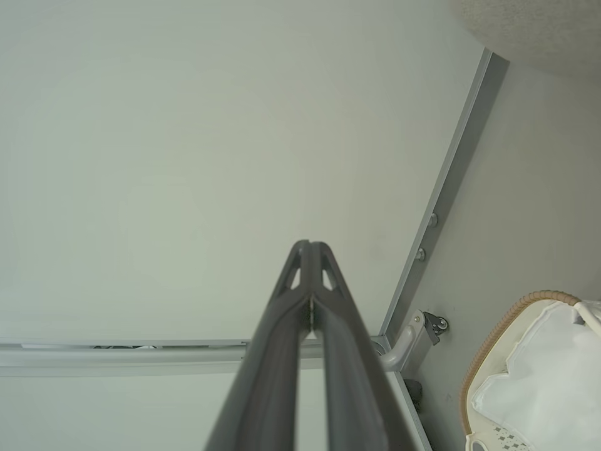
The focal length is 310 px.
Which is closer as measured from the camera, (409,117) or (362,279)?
(409,117)

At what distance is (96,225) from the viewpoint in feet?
2.160

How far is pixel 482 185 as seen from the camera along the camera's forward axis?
0.669m

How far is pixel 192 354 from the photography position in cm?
82.0

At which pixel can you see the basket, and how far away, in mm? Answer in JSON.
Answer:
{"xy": [576, 369], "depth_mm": 395}

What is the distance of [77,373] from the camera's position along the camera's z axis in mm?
697

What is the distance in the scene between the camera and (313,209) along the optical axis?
2.346 ft

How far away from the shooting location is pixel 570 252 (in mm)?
469

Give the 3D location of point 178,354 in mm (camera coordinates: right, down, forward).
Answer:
(-323, 342, 806)

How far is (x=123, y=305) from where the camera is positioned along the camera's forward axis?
778 millimetres

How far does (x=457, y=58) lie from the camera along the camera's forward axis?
0.574 meters

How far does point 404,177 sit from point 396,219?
111 millimetres

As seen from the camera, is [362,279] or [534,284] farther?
[362,279]

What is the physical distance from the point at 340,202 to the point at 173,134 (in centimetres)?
38.0

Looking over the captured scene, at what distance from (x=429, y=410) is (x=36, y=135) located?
110.5 centimetres

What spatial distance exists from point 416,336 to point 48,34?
972 millimetres

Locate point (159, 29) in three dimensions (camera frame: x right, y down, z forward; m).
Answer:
(-0.237, -0.331, 0.505)

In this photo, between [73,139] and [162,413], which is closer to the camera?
[73,139]
